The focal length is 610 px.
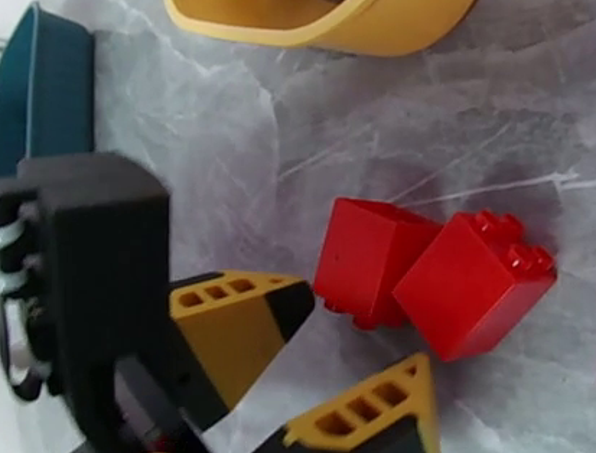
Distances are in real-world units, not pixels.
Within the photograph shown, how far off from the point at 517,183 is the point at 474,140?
0.03 meters

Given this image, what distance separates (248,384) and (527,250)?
0.13 meters

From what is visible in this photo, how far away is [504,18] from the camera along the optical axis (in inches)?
8.38

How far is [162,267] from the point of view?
14.5 cm

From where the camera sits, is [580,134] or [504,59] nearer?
[580,134]

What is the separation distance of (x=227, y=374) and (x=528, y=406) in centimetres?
11.7

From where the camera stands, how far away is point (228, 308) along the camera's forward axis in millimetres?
230

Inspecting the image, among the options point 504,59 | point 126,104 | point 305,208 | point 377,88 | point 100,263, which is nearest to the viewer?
point 100,263

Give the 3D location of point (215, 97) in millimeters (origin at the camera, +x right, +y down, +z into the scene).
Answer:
(-50, -74, 351)

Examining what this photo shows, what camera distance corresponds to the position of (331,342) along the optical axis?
27.1 cm

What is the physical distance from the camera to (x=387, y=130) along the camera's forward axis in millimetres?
253

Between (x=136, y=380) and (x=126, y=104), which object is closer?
(x=136, y=380)

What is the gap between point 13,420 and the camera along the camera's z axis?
0.68 m

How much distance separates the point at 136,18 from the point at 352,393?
374 mm

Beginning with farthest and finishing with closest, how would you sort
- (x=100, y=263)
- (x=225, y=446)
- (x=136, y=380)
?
(x=225, y=446) > (x=136, y=380) > (x=100, y=263)

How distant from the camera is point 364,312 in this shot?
0.711 ft

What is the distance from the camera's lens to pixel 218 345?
0.23 metres

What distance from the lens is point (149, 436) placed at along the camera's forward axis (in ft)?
0.57

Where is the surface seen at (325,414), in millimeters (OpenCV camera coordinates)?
(7, 54, 171)

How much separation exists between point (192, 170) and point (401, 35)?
0.18 metres

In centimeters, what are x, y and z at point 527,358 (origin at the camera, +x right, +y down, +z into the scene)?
(7.9, 4.7, 20.0)

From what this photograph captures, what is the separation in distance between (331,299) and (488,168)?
0.250 feet

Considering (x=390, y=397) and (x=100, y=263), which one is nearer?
(x=100, y=263)
